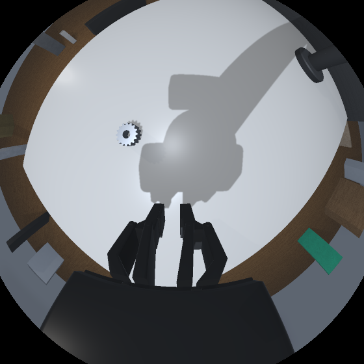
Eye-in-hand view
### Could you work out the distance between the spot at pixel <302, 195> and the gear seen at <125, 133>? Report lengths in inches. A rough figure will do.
Around 12 inches, point to point.

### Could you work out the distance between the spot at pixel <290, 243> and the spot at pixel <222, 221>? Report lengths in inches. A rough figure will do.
Around 80 inches, point to point.

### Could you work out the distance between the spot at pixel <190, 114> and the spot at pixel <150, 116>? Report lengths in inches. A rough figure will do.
Around 2 inches, point to point.

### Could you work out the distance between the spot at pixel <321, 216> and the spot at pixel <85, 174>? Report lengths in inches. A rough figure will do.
Around 106 inches, point to point.

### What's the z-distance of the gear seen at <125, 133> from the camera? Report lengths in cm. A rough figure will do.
Roughly 13 centimeters from the viewpoint.

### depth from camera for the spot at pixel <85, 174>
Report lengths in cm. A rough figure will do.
Estimated at 15 centimeters.

